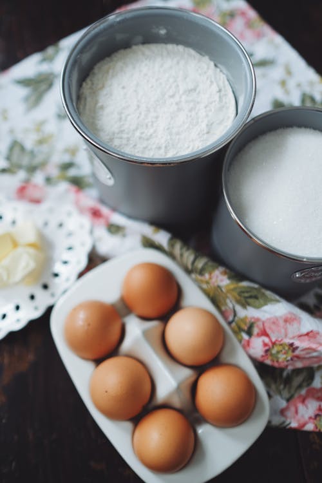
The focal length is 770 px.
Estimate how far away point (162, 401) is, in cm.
58.1
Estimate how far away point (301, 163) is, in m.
0.572
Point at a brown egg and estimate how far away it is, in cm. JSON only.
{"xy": [163, 440], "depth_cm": 54.8}
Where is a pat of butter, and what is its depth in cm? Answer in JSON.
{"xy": [27, 234], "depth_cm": 62.9}
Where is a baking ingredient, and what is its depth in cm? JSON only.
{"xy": [156, 100], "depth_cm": 56.8}
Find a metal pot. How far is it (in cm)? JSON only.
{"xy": [158, 175], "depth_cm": 55.8}
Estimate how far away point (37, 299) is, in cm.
62.5
